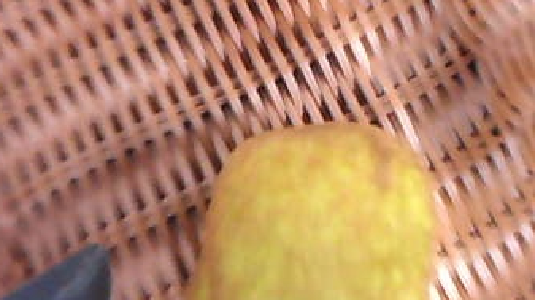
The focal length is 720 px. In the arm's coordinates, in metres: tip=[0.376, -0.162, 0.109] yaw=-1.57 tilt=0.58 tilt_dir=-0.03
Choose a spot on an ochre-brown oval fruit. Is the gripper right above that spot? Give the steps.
Ochre-brown oval fruit: pixel (310, 286)
Spot straight below the gripper: (349, 259)
Error right in the image ≈ -0.008 m
Error up in the image ≈ -0.005 m
Image right, in the arm's axes = (cos(yaw), sin(yaw)) = (cos(-1.57), sin(-1.57)) = (0.001, -1.000)
Image up, in the arm's axes = (-sin(yaw), cos(yaw)) = (1.000, 0.001)
Move = error right × image right + error up × image up = -0.008 × (0.001, -1.000) + (-0.005) × (1.000, 0.001) = (-0.005, 0.008) m
Target = tip + move = (0.376, -0.162) + (-0.005, 0.008) = (0.371, -0.154) m
Distance to move = √((-0.005)² + 0.008²) = 0.009 m
Lined up (within 0.02 m)? 0.009 < 0.02, so yes
